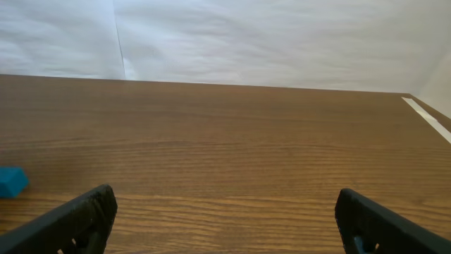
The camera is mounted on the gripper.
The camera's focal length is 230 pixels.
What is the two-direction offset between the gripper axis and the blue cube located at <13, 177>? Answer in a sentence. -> The alignment correction needed for the blue cube located at <13, 177> in the tool frame is 26.5 centimetres to the left and 11.3 centimetres down.
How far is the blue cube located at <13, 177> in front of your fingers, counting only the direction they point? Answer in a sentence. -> Counting only the direction the gripper points, the blue cube located at <13, 177> is ahead of the jaw tips by 14.4 centimetres.
